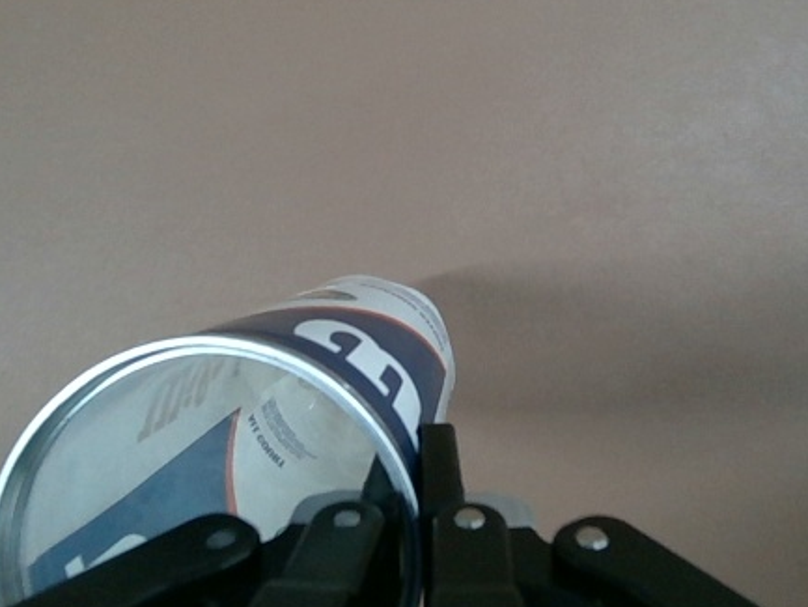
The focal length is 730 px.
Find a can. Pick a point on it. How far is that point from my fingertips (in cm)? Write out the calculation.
Where the fingertips would meet: pixel (421, 494), depth ≈ 16.4 cm
Can: pixel (256, 417), depth ≈ 21.2 cm
Ahead = object depth − fingertip depth = 21.2 − 16.4 = 4.8 cm
Right of the fingertips ≈ -5.1 cm
Down from the fingertips ≈ -0.5 cm
Straight-line distance = √(ahead² + right² + down²) = √(4.8² + (-5.1)² + (-0.5)²) = 7.0 cm
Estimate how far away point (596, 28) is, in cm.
38.6
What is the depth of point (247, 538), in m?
0.114
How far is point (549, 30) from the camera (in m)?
0.386
